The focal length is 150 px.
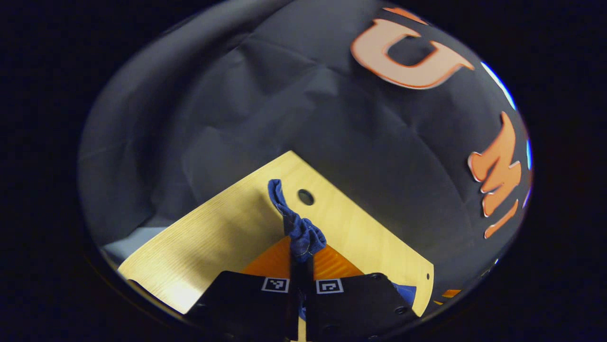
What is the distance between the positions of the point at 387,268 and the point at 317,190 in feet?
1.329

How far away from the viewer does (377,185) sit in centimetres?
44.0

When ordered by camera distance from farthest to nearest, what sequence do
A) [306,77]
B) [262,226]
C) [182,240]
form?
[306,77], [262,226], [182,240]

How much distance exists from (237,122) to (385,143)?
0.451m

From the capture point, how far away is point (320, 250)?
11.3 centimetres

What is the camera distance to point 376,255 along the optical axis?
15.20 inches

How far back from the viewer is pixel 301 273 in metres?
0.076

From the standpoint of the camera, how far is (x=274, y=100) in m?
0.410

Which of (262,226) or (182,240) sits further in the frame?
(262,226)

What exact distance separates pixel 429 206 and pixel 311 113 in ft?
1.732

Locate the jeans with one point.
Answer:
(298, 228)

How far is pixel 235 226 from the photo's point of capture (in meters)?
0.246

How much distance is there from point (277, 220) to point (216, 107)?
402mm

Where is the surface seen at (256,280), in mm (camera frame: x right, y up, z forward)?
(-25, -66, 61)

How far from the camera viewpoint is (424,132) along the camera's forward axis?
0.294 m

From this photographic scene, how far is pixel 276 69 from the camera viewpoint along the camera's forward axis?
13.24 inches

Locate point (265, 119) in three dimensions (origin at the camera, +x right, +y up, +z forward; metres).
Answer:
(-0.117, 0.196, 0.443)
